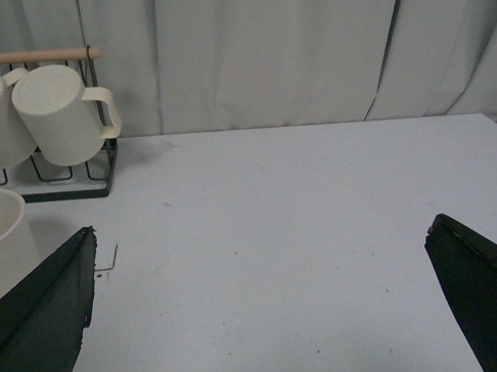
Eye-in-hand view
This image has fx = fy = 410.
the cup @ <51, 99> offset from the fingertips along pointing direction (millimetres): 315
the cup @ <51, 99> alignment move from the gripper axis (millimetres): left by 178 and down by 110
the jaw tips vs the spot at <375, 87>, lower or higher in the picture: lower
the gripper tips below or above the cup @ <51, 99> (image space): below
